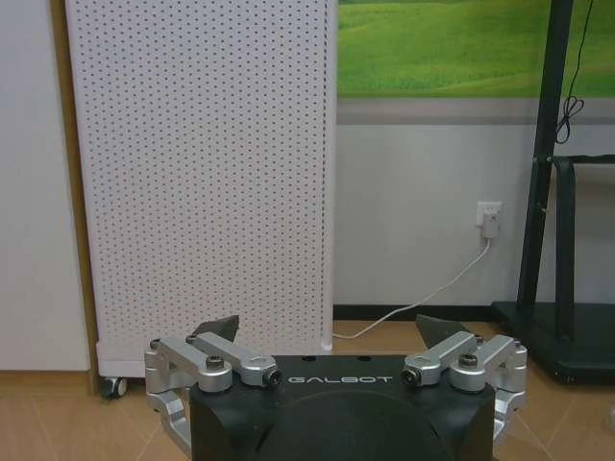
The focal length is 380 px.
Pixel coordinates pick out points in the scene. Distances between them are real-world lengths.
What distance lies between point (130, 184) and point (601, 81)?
4.721ft

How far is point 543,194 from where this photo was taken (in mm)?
1162

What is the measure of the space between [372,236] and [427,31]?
685 millimetres

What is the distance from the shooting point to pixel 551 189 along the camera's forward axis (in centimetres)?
127.9

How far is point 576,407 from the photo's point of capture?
0.889 meters

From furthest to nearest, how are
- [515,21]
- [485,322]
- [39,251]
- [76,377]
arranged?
[485,322] → [515,21] → [76,377] → [39,251]

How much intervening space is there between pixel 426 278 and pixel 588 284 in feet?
1.904

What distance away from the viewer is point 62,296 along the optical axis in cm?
85.1

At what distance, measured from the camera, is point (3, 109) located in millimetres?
774

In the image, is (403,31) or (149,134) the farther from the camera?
(403,31)

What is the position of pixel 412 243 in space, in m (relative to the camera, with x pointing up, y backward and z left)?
(-0.026, -1.330, -0.358)

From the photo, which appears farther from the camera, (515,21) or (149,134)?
(515,21)

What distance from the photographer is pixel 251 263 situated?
835 millimetres

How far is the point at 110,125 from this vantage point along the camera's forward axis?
0.787 m

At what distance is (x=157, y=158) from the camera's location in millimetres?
797

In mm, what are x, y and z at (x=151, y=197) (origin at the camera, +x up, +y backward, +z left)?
(84, -813, 343)

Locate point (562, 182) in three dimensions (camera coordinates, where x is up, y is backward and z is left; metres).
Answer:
(0.147, -1.039, -0.696)

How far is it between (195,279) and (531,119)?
3.832 feet

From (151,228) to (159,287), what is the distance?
5.38 inches

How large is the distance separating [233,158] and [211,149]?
50 millimetres

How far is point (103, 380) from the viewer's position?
89.9 centimetres

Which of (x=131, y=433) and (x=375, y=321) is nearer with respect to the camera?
(x=131, y=433)

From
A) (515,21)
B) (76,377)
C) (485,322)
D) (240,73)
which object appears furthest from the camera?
(485,322)
